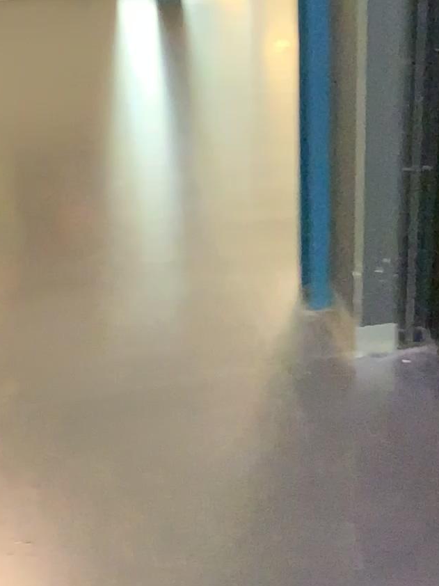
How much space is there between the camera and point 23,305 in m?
3.08

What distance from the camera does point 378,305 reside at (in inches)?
109

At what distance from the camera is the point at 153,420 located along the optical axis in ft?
8.56

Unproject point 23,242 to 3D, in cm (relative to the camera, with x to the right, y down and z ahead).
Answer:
(-58, -15, 339)

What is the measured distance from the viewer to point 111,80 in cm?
459

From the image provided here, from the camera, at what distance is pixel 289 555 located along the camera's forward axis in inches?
86.9

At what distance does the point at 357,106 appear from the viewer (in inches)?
99.1

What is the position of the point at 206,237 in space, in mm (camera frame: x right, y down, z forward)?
(-40, -168, 3376)

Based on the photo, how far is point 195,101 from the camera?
4.33 meters

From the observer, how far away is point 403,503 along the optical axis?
232 centimetres

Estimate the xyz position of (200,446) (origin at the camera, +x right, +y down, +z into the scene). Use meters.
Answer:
(-0.04, 0.34, 2.52)

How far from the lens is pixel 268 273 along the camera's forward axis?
316cm
